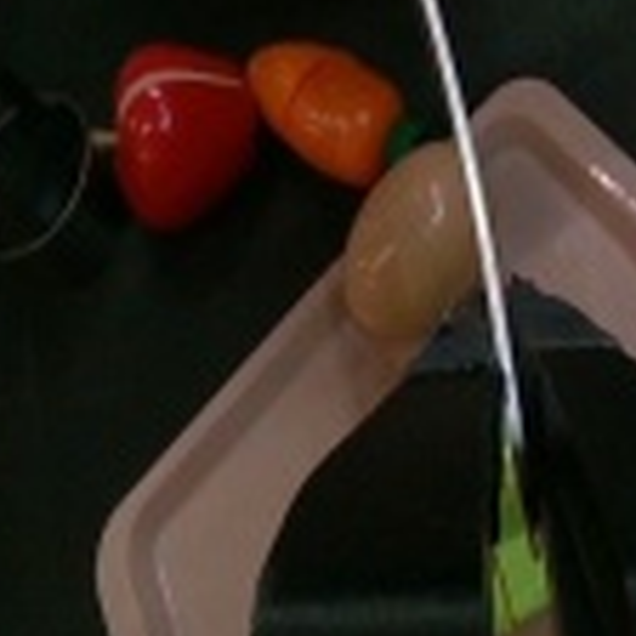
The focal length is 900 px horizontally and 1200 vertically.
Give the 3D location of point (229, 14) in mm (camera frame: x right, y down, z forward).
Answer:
(-41, -110, 434)

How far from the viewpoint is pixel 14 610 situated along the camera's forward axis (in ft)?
1.23

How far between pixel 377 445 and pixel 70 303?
0.34 m

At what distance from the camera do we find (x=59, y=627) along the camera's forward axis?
363 millimetres

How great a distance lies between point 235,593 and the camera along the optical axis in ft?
1.10

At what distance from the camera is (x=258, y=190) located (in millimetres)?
391

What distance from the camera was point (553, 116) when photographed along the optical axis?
13.13 inches

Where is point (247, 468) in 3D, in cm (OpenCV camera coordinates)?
(-2.5, 4.2, 35.0)

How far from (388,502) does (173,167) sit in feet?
0.98

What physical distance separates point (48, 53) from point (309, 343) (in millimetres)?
212

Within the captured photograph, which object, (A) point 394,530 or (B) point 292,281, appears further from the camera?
(B) point 292,281

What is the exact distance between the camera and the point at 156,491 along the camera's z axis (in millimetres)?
355

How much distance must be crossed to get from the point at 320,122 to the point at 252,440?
95mm

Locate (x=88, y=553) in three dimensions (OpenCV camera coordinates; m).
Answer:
(-0.086, 0.067, 0.368)

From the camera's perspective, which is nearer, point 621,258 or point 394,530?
point 394,530

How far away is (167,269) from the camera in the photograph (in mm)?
398

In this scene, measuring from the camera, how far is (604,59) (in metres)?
0.34

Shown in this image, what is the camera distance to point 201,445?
0.35 m

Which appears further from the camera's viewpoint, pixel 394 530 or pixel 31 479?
pixel 31 479

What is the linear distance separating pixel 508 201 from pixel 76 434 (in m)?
0.19
